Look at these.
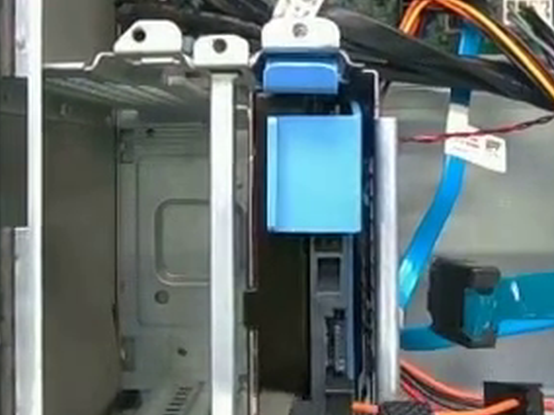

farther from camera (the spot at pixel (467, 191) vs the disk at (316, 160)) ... spot at pixel (467, 191)
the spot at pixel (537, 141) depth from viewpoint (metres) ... 0.326
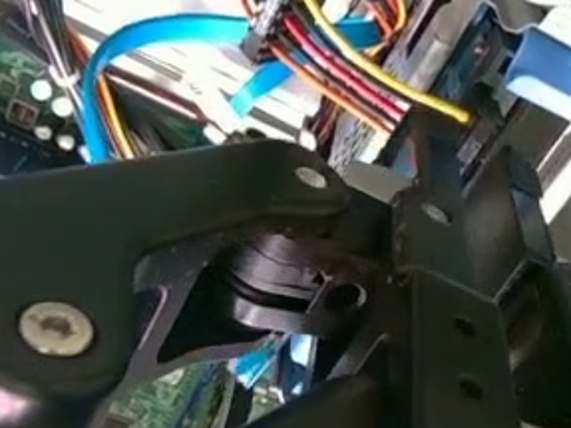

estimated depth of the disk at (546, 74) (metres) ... 0.151
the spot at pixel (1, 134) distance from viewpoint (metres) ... 0.333
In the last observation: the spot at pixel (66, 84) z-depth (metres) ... 0.261
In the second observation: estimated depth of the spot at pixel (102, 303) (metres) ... 0.076
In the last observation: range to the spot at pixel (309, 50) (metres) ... 0.163
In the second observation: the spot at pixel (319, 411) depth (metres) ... 0.079
